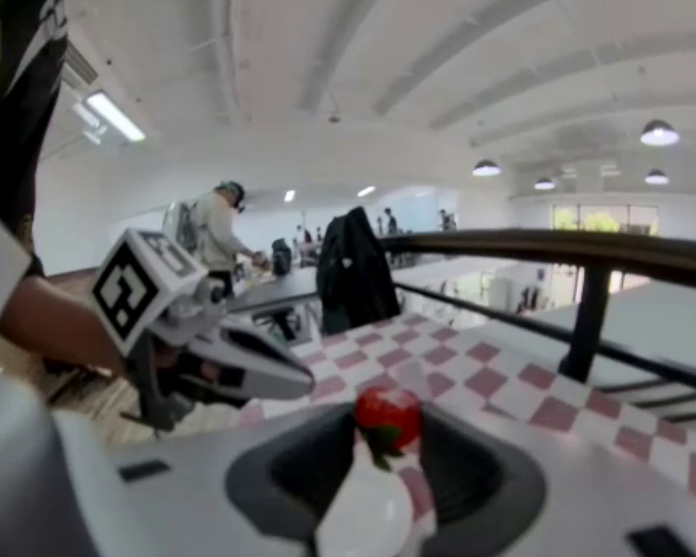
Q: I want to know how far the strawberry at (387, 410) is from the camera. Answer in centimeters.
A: Its depth is about 9.1 centimeters.
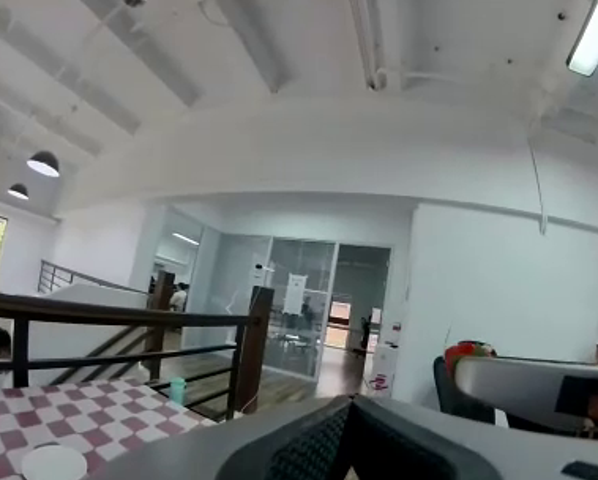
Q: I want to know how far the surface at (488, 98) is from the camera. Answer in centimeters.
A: Its depth is about 175.6 centimeters.
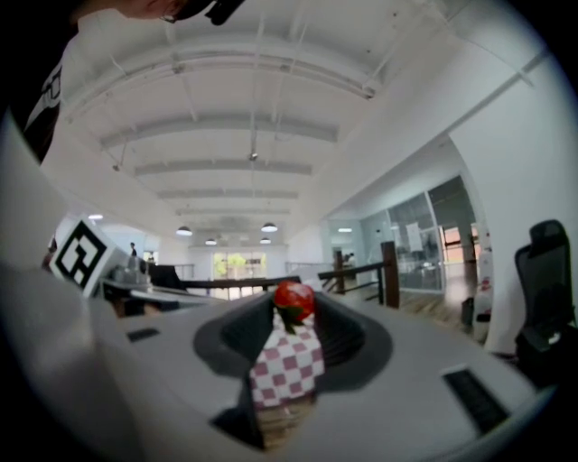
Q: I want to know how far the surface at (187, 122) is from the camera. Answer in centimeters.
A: Its depth is about 178.5 centimeters.
